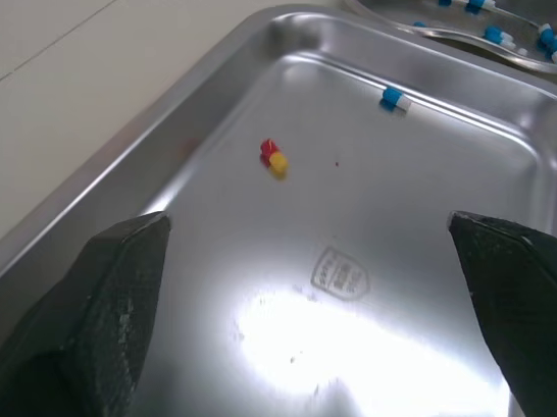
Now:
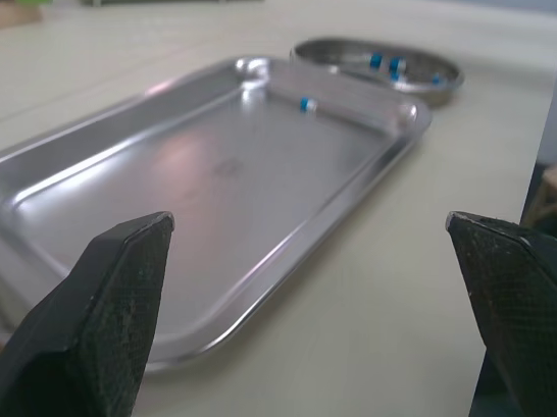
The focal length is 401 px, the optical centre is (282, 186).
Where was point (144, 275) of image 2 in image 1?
on the gripper
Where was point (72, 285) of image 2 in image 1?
on the gripper
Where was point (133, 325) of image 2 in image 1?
on the gripper
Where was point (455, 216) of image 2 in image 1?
on the gripper
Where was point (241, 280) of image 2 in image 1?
out of view
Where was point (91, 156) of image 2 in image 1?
hidden
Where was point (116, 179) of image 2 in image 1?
hidden
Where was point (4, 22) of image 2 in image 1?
out of view
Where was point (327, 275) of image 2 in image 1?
out of view
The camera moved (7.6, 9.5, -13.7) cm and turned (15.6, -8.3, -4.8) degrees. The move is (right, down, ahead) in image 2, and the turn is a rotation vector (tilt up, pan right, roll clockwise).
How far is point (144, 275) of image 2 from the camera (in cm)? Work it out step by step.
In image 1: it moves with the camera, so can't triangulate
Depth ≈ 8.0 cm
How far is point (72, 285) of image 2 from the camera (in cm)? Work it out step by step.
In image 1: it moves with the camera, so can't triangulate
Depth ≈ 6.4 cm
